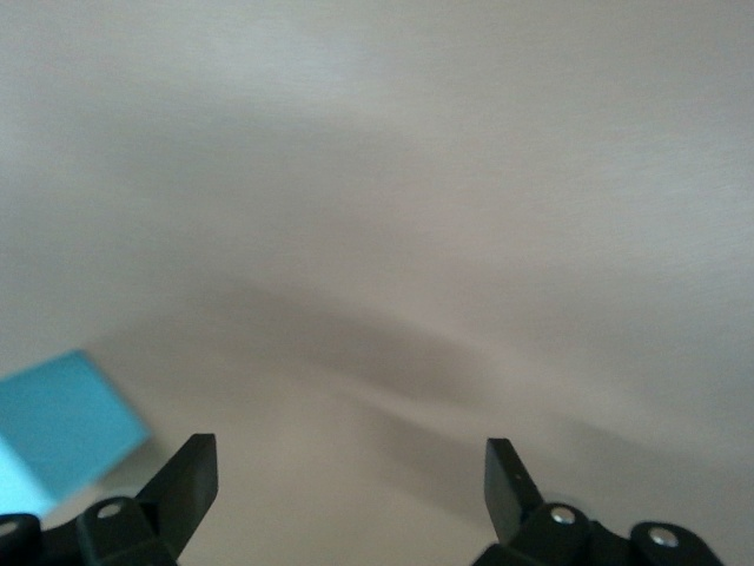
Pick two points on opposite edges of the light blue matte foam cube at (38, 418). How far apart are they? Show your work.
True size ≈ 6.2 cm
Endpoints: (10, 376), (83, 486)
Size in the image = √((83 − 10)² + (486 − 376)²) = 132 px
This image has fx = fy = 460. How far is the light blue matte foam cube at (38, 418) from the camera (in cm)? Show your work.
Depth = focal length × true size ÷ size in the image = 460 × 6.2 ÷ 132 = 21.6 cm
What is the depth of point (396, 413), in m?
0.210
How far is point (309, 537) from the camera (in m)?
0.236
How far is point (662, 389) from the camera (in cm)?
18.1
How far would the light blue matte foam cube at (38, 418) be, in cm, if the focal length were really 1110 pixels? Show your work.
Depth = focal length × true size ÷ size in the image = 1110 × 6.2 ÷ 132 = 52.1 cm
